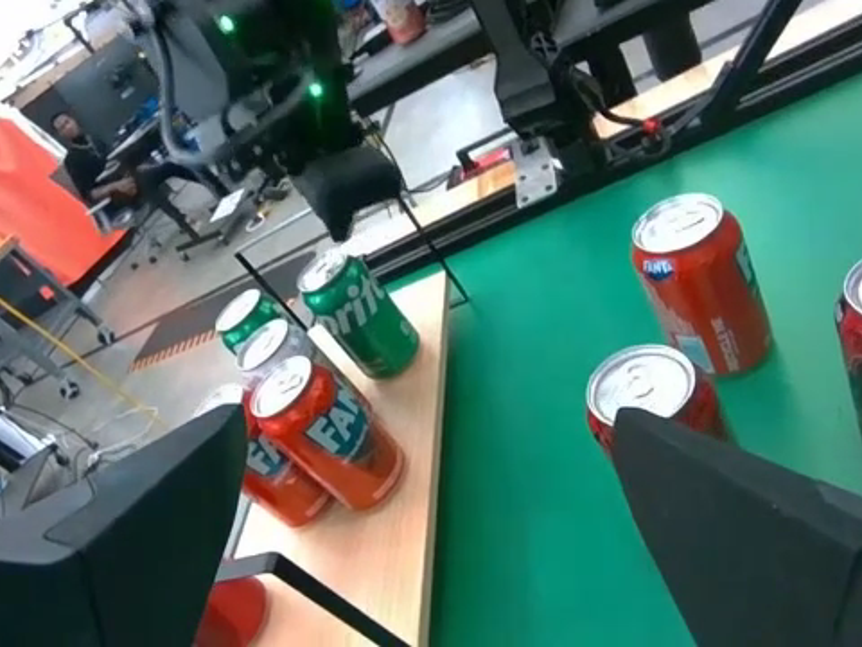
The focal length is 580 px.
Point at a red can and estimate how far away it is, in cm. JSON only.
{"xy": [690, 252], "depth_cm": 34.8}
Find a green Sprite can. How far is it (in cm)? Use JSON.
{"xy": [347, 299], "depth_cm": 50.8}
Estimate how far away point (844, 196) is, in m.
0.458
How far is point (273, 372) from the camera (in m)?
0.429
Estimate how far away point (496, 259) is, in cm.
67.9
